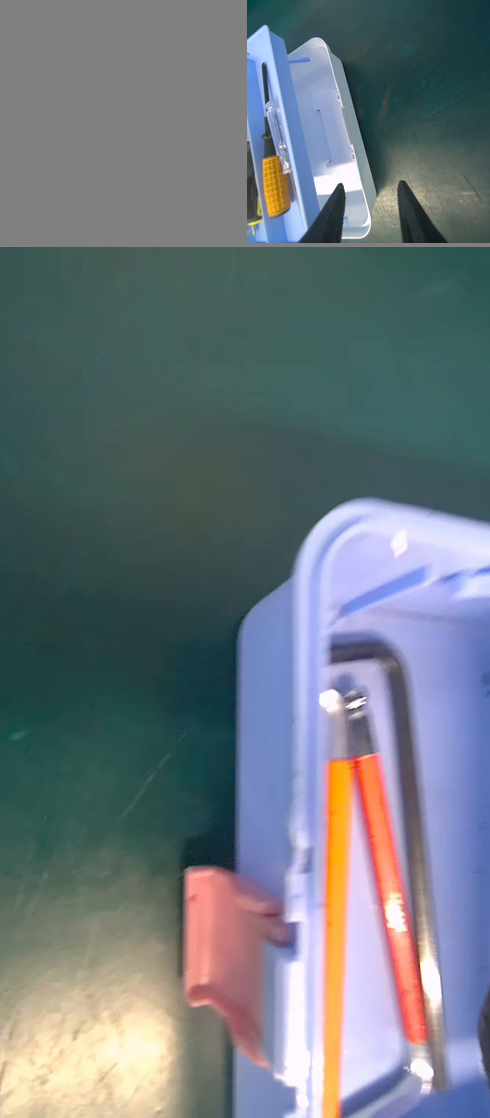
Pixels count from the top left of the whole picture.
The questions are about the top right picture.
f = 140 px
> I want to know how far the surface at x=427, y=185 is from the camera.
about 7.9 inches
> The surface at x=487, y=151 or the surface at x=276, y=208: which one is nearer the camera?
the surface at x=276, y=208
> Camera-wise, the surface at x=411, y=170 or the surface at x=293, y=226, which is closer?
the surface at x=293, y=226
